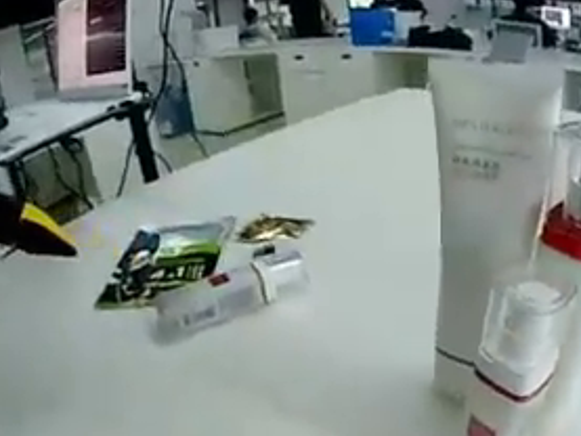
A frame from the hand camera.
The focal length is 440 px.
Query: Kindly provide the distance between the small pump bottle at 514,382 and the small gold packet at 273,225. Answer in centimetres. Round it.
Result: About 36 cm.
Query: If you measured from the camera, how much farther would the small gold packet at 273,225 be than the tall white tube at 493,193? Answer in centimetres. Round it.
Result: About 30 cm.
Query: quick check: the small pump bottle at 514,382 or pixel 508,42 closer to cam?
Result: The small pump bottle at 514,382.
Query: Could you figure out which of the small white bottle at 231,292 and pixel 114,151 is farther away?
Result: Pixel 114,151.
